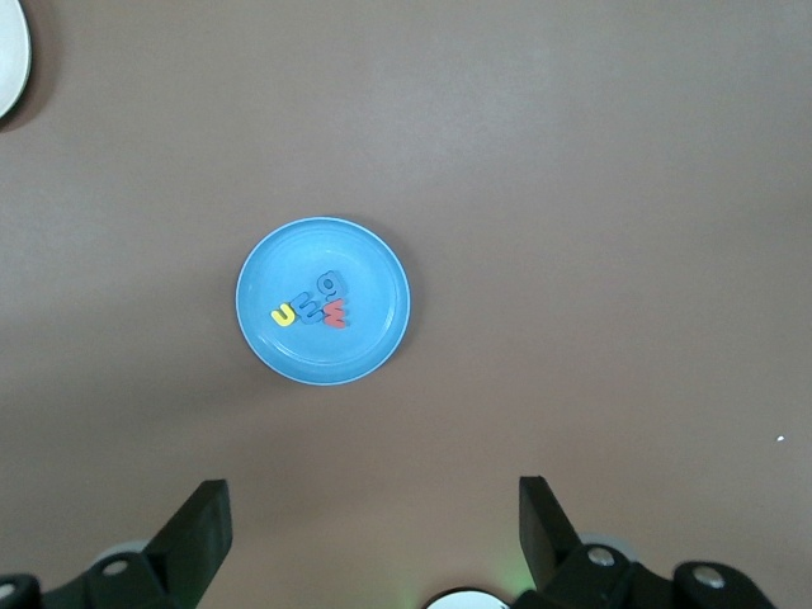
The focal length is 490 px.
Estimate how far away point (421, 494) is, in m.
0.66
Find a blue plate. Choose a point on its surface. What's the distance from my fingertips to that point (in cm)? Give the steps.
Where the fingertips would meet: at (376, 485), depth ≈ 16.4 cm
Blue plate: at (322, 286), depth ≈ 57.6 cm
Forward = object depth - fingertip depth = 57.6 - 16.4 = 41.2 cm
Right of the fingertips ≈ -9.0 cm
Down from the fingertips ≈ -8.4 cm
Distance = sqrt(forward^2 + right^2 + down^2) = sqrt(41.2^2 + (-9.0)^2 + (-8.4)^2) = 43.0 cm
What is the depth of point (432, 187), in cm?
56.4
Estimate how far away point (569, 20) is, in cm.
53.0
